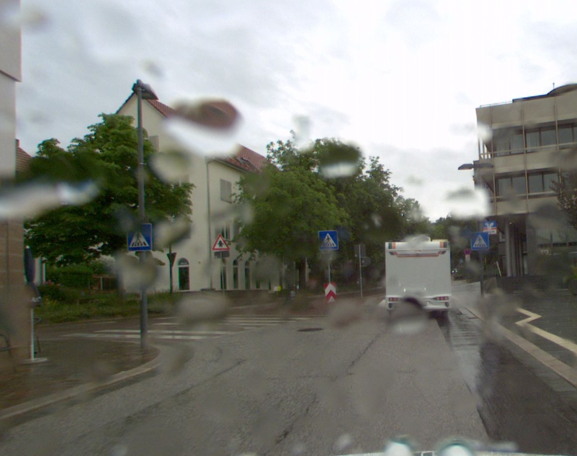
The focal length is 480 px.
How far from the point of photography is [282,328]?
14544 millimetres

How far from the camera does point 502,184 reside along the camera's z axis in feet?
119

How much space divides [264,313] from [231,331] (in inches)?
230

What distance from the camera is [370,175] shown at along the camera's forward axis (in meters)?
45.8

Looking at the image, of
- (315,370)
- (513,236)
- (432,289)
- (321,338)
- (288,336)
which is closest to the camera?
(315,370)

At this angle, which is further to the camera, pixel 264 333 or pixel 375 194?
pixel 375 194

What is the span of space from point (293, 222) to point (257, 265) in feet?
99.3

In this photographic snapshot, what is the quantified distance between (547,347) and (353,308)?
515 inches

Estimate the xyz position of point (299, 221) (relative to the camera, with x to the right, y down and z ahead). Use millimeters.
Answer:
(596, -294, 22555)

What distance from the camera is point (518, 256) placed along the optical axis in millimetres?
42810

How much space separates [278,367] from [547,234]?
27.3m

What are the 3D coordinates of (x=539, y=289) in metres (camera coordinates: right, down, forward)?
(13.08, 3.14, 23.04)

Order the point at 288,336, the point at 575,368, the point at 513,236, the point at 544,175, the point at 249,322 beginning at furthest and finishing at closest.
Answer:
the point at 513,236 > the point at 544,175 > the point at 249,322 > the point at 288,336 > the point at 575,368

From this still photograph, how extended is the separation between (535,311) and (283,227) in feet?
42.3

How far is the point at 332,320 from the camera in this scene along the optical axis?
1630cm

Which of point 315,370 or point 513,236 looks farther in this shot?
point 513,236

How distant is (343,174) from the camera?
36006mm

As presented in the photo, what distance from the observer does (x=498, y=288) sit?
80.1 feet

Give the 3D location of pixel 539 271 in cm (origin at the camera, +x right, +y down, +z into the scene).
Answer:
(1660, 275, 2932)

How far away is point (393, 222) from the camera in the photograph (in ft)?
139

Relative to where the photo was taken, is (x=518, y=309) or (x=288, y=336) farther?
(x=518, y=309)

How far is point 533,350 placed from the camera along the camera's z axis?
25.7ft

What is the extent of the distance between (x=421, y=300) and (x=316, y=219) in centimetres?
738
